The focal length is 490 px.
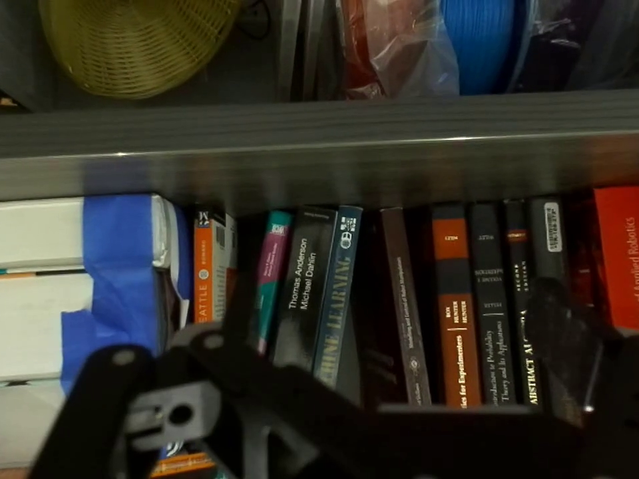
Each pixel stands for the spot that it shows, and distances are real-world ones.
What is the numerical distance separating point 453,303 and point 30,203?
0.345m

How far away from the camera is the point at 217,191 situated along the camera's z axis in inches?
13.71

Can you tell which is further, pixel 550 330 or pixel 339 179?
pixel 339 179

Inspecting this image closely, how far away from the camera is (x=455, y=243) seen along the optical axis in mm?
444

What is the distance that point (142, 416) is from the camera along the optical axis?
0.323 feet

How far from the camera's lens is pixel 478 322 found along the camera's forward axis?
0.444 meters

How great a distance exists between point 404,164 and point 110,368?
0.793 feet

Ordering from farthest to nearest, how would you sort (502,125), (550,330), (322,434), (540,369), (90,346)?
1. (540,369)
2. (90,346)
3. (502,125)
4. (550,330)
5. (322,434)

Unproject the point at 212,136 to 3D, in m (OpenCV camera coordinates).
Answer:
(-0.057, -0.054, 0.256)

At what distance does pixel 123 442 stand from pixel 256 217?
374 mm

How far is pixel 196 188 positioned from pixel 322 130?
11.6 centimetres

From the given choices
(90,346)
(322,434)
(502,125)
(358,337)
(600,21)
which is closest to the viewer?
(322,434)

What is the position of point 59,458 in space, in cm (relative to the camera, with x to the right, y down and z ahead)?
(-4.2, 3.5, 7.8)

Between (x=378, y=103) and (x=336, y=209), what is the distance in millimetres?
176

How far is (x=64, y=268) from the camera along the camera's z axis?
33.0 centimetres

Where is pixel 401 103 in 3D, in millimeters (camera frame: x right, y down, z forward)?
(44, -74, 266)

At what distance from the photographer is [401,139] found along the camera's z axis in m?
0.264

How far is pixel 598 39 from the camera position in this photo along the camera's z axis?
388 millimetres

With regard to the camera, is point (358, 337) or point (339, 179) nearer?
point (339, 179)

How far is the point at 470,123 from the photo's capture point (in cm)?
26.7

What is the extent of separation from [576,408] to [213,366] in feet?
1.373

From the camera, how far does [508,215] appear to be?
450 millimetres

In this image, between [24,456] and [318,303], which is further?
[318,303]
